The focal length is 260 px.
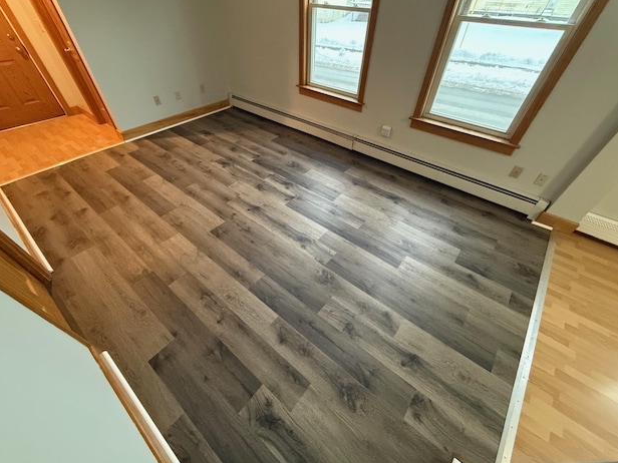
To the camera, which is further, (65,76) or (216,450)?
(65,76)

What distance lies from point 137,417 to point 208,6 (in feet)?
13.1

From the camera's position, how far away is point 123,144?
9.40ft

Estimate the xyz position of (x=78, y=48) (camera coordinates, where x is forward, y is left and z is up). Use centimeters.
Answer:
(239, 217, 173)

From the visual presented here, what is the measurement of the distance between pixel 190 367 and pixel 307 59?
121 inches

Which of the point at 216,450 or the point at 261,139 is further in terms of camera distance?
the point at 261,139

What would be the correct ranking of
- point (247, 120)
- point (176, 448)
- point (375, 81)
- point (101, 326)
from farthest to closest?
1. point (247, 120)
2. point (375, 81)
3. point (101, 326)
4. point (176, 448)

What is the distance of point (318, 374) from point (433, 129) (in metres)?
2.26

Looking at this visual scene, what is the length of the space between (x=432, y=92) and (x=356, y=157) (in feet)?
3.02

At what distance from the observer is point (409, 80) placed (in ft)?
7.60

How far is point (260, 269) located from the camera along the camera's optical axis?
176 centimetres

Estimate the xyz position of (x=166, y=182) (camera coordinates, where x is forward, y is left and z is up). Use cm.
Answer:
(239, 134, 46)

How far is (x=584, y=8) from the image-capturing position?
1580 millimetres

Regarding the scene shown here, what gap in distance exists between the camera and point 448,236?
6.84 ft

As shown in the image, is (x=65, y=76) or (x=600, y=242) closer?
(x=600, y=242)

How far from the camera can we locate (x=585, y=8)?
1.57 metres

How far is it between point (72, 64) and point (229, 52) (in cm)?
174

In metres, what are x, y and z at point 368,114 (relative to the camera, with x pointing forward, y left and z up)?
(2.71, -0.62, 1.22)

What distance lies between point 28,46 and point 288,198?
3535 mm

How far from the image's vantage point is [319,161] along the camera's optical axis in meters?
2.82

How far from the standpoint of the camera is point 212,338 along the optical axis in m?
1.41

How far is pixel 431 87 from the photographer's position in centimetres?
227

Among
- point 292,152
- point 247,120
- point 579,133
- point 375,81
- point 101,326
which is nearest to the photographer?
point 101,326
